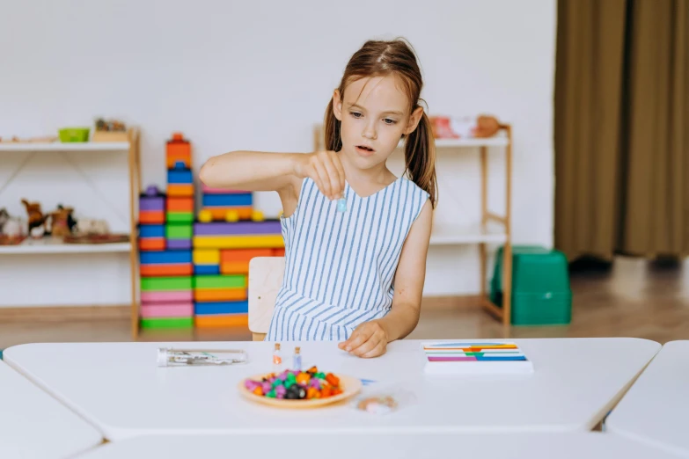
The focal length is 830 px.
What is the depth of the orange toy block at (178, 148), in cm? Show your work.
Edge pixels: (173, 133), (173, 167)
Actual size ~ 14.4 cm
Size in the image = 167 - 133 = 34 px
Depth = focal length * actual size / size in the image = 830 * 14.4 / 34 = 351.5 cm
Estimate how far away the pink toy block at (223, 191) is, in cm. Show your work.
Edge pixels: (200, 185), (251, 193)
Actual size ~ 22.1 cm
Size in the image = sqrt((251 - 200)**2 + (193 - 185)**2) = 52 px
Depth = focal length * actual size / size in the image = 830 * 22.1 / 52 = 352.8 cm
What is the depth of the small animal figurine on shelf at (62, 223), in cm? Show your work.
Edge pixels: (62, 205), (62, 238)
Actual size ~ 13.5 cm
Size in the image = 238 - 205 = 33 px
Depth = focal length * actual size / size in the image = 830 * 13.5 / 33 = 339.5 cm
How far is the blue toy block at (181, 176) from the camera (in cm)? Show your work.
Edge pixels: (167, 176), (192, 176)
Actual size ~ 10.6 cm
Size in the image = 192 - 167 = 25 px
Depth = focal length * actual size / size in the image = 830 * 10.6 / 25 = 351.9 cm
